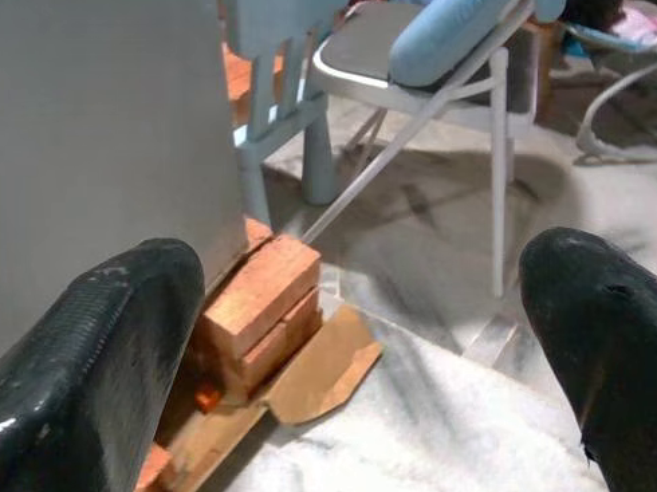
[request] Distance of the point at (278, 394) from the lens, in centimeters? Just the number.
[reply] 82.3
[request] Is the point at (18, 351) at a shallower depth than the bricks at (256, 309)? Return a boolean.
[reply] True
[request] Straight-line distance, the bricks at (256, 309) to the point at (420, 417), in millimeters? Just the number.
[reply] 328
